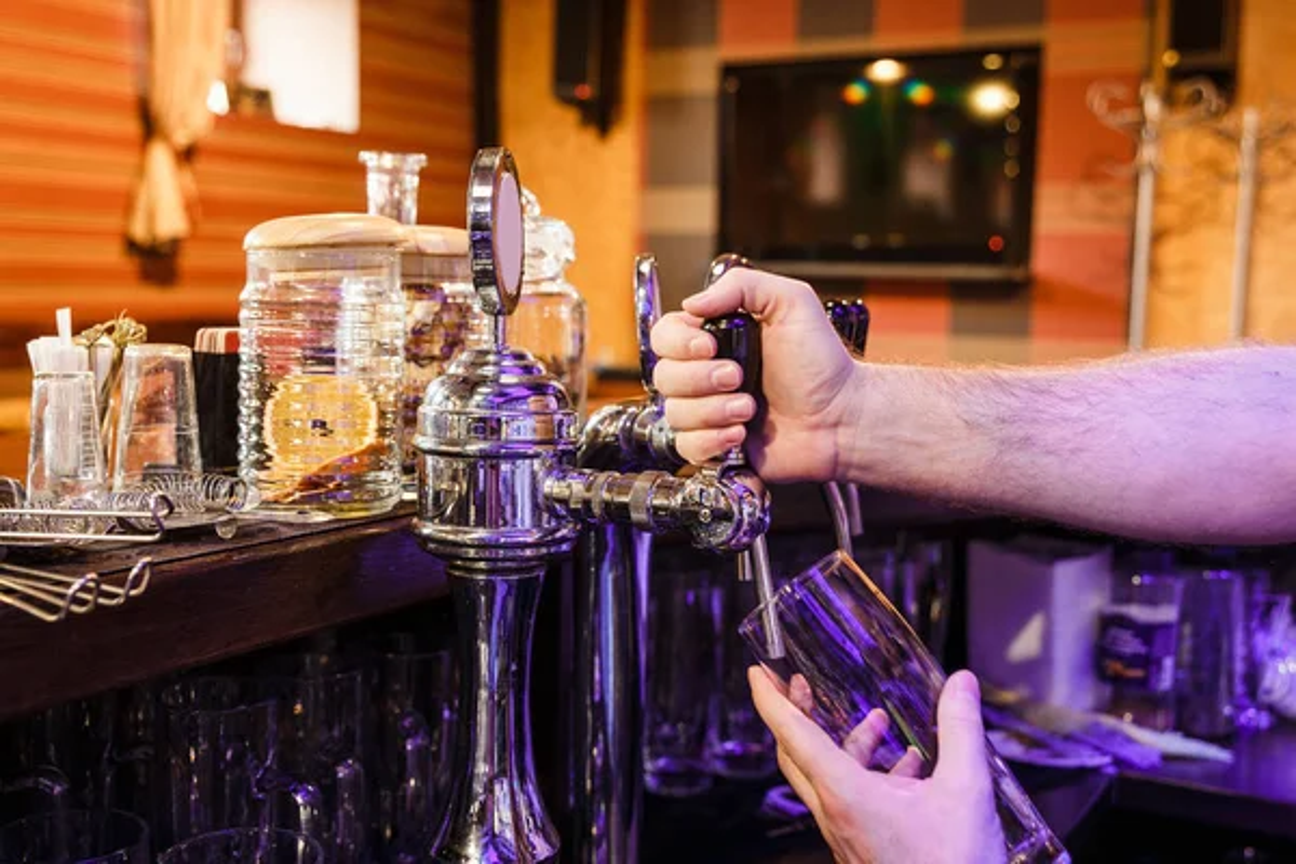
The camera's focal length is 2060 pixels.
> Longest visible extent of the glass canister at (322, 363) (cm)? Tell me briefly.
Around 21 cm, longest side.
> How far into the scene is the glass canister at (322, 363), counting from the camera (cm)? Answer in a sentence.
It's about 146 cm away.
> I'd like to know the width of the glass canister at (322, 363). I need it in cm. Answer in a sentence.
I'd estimate 12 cm.
